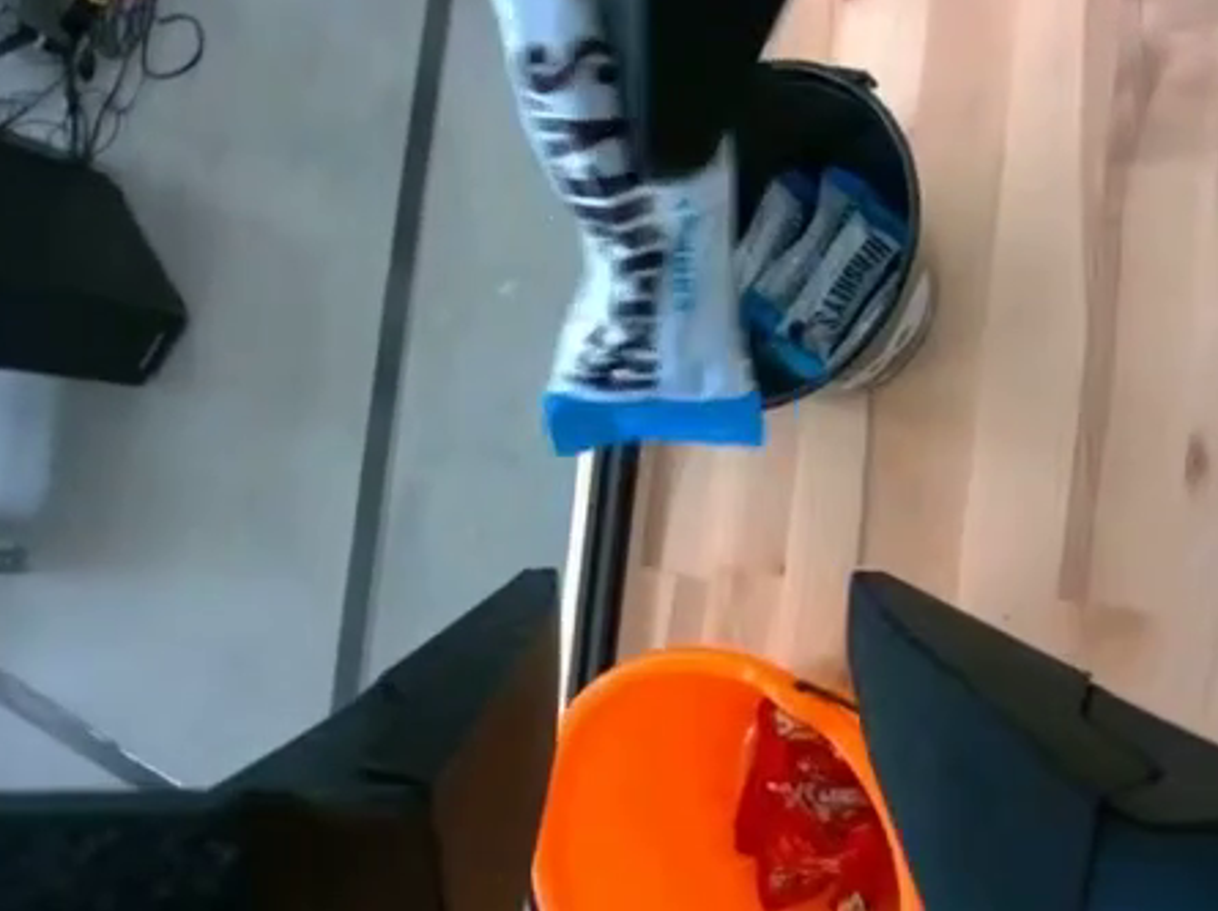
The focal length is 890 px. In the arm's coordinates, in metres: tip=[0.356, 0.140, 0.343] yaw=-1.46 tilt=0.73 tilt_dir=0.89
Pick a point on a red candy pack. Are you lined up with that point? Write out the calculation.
Red candy pack: pixel (811, 833)
Going straight down, the gripper lands at: (1063, 590)
Gap right in the picture ≈ -0.110 m
Gap up in the picture ≈ -0.113 m
Picture right, in the arm's axes = (cos(yaw), sin(yaw)) = (cos(-1.46), sin(-1.46)) = (0.111, -0.994)
Picture up, in the arm's axes = (-sin(yaw), cos(yaw)) = (0.994, 0.111)
Move = gap right × picture right + gap up × picture up = -0.110 × (0.111, -0.994) + (-0.113) × (0.994, 0.111) = (-0.125, 0.097) m
Target = tip + move = (0.356, 0.140) + (-0.125, 0.097) = (0.231, 0.237) m
Length of the move = √((-0.125)² + 0.097²) = 0.158 m
Lined up (within 0.02 m)? 0.158 ≥ 0.02, so no
